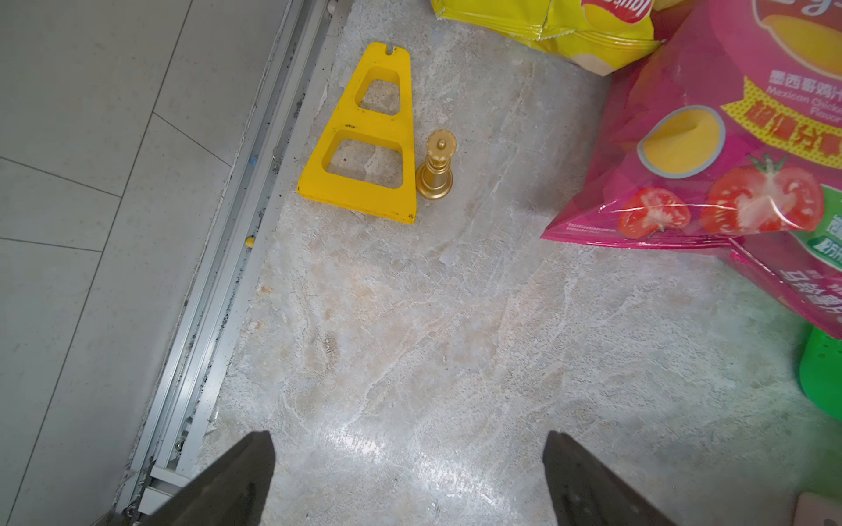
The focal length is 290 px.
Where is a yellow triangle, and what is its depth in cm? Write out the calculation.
Position in the image: (369, 122)
Edge pixels: (354, 210), (394, 47)
Size in pixels = sqrt((394 - 354)^2 + (210 - 47)^2) = 168 px
True size ≈ 12.8 cm
Distance = focal length * true size / size in pixels = 290 * 12.8 / 168 = 22.1 cm
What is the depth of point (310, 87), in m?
0.263
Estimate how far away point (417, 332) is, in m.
0.244
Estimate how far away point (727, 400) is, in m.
0.245
